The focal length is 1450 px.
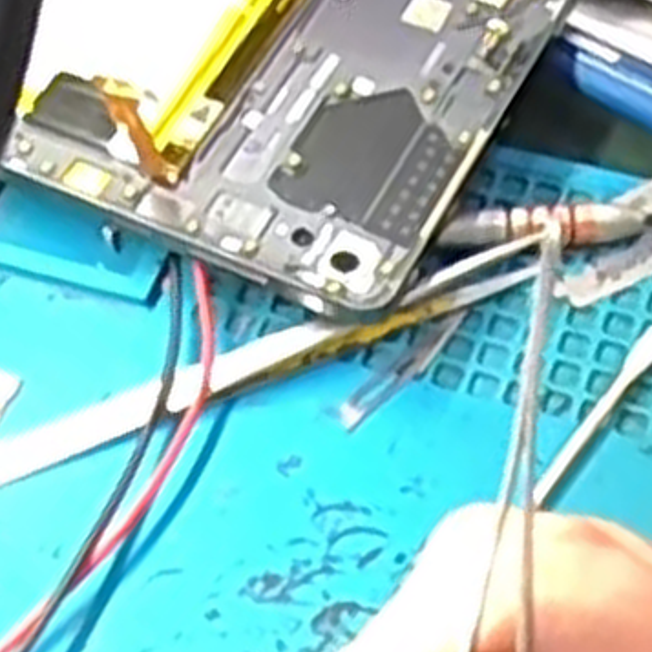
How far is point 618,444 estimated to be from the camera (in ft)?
0.999

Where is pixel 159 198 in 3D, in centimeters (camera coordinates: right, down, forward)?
(-3.7, -2.8, 32.3)

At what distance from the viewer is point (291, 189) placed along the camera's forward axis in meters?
0.325

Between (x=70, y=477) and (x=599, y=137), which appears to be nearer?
(x=70, y=477)

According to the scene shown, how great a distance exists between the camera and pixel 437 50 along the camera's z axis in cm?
34.7

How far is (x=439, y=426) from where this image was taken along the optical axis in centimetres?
30.8

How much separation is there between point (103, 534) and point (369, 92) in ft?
0.401

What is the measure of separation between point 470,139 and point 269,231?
0.166 feet

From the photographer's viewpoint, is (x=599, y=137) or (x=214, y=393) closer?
(x=214, y=393)

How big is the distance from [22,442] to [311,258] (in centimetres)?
7.3

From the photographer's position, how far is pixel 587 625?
17.7cm

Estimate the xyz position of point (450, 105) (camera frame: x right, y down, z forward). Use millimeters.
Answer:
(28, -50, 337)

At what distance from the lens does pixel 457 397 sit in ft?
1.026

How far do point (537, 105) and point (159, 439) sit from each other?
0.124 m

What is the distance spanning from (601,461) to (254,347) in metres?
0.077

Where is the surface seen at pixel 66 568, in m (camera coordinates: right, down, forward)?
(-0.052, 0.049, 0.288)

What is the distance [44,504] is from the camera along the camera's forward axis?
29.5cm

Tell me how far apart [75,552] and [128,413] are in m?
0.032

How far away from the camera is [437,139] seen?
1.088ft

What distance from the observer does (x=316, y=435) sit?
1.005ft
